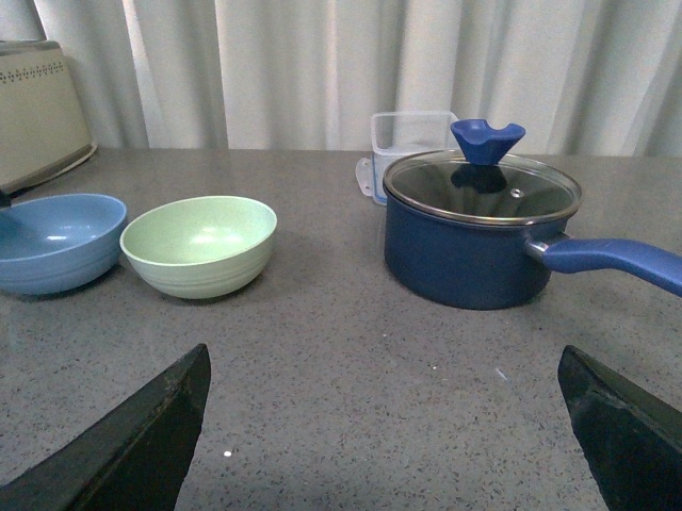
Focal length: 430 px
Where does the blue bowl @ 60,238 sit laterally compared with the fingertips?
Answer:
It comes to 0.297 meters left.
Say how far the tool tip is from the green bowl @ 199,247.
Answer:
It measures 0.355 meters.
